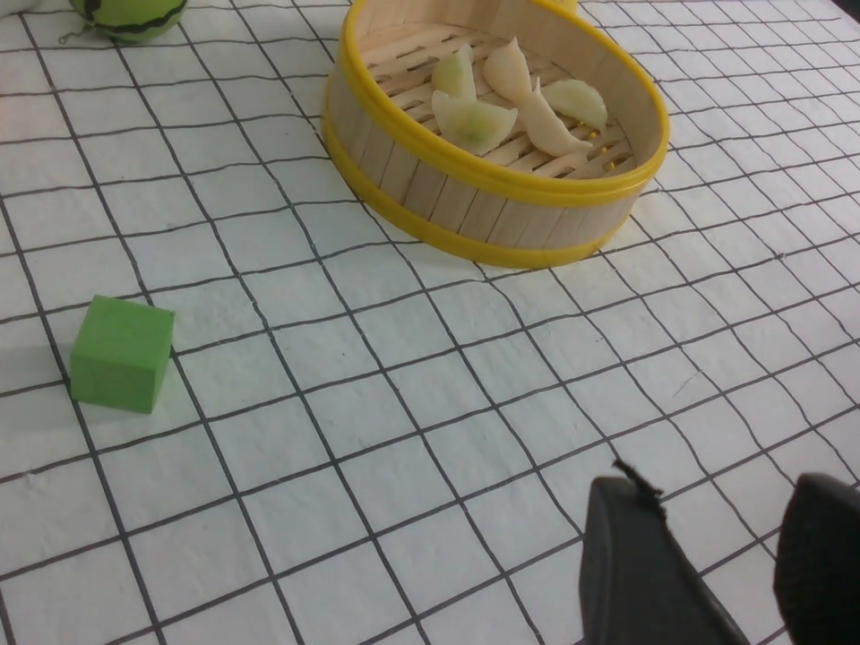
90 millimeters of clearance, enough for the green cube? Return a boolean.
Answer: True
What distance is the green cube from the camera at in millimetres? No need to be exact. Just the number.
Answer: 341
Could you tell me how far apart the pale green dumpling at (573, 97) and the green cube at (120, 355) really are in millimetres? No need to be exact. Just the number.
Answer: 362
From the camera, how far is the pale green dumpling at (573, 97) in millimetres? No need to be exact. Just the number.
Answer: 556
